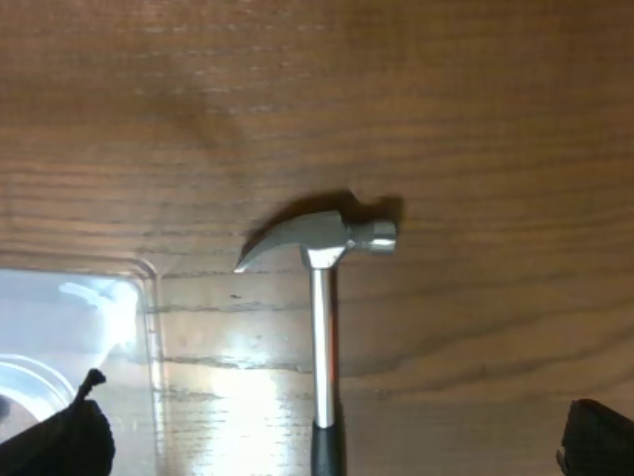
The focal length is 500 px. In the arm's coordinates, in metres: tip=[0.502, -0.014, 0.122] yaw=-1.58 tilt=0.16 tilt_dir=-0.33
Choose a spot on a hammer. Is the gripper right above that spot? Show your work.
Hammer: at (325, 237)
Spot straight below the gripper: (320, 266)
Gap right in the picture ≈ 0.003 m
Gap up in the picture ≈ 0.012 m
Picture right, in the arm's axes = (cos(yaw), sin(yaw)) = (cos(-1.58), sin(-1.58)) = (-0.009, -1.000)
Picture up, in the arm's axes = (-sin(yaw), cos(yaw)) = (1.000, -0.009)
Move = gap right × picture right + gap up × picture up = 0.003 × (-0.009, -1.000) + 0.012 × (1.000, -0.009) = (0.012, -0.003) m
New position = tip + move = (0.502, -0.014) + (0.012, -0.003) = (0.514, -0.017) m
Length of the move = √(0.012² + (-0.003)²) = 0.012 m
Lined up (within 0.02 m)? 0.012 < 0.02, so yes
